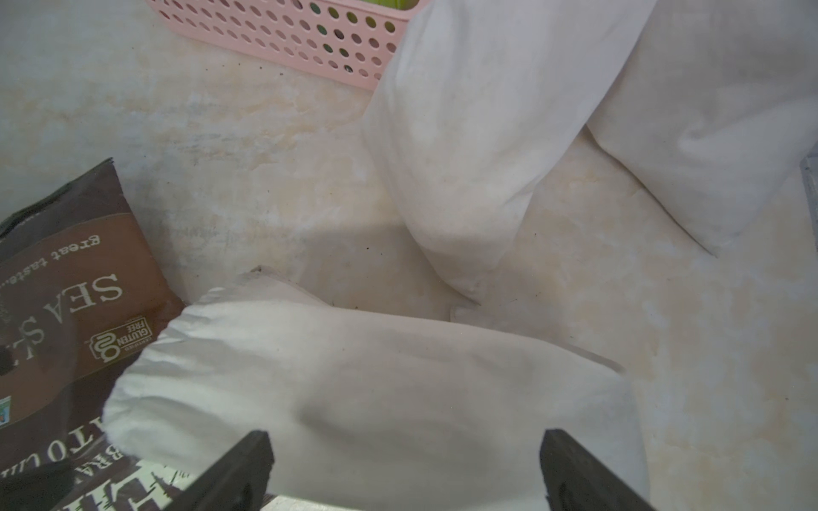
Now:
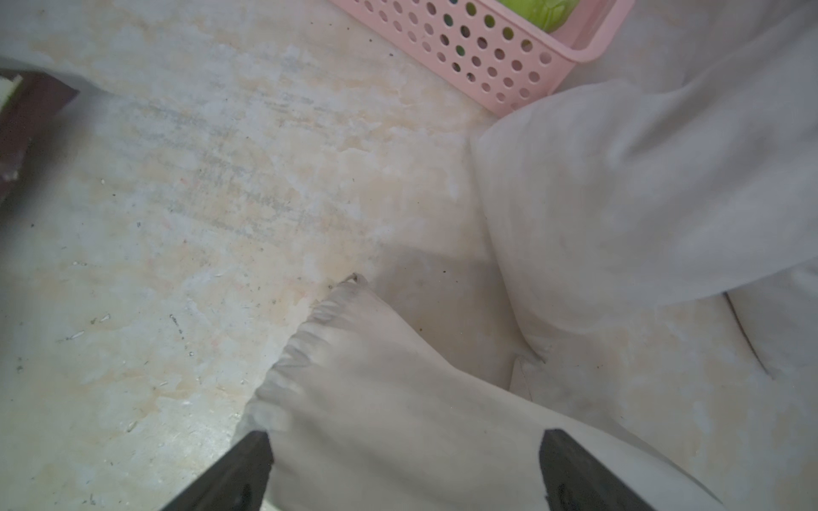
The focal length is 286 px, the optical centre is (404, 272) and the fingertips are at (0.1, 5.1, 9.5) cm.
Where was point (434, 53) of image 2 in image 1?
[311, 59]
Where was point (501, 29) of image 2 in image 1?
[345, 16]
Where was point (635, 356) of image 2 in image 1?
[571, 275]
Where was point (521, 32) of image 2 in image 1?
[360, 12]
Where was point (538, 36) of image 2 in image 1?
[373, 10]
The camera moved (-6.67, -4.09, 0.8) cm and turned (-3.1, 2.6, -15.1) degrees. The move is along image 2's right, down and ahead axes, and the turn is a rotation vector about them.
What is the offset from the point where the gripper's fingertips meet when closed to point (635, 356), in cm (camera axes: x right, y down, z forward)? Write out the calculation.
In image 1: (571, 275)
Lens distortion: small
Corrected for the turn = (571, 275) rotated by (3.1, -2.6, 15.1) degrees = (549, 300)
Parallax in x = 549 - 635 = -86 px
Pixels from centre = 549 - 404 = 145 px
Depth = (focal length * move right - pixels from centre * move ahead) / parallax = (286 * (-6.67) - 145 * 0.8) / (-86) = (-1907.62 - 116) / (-86) = -2023.62 / (-86) = 23.5 cm
Right of the camera ~ 19.0 cm
Down from the camera ~ 6.4 cm
Offset = (right, down, depth) - fingertips = (19.0, 6.4, 23.5) - (0.1, 5.1, 9.5) = (18.9, 1.3, 14.0) cm
Would the fingertips close on that exact spot? no
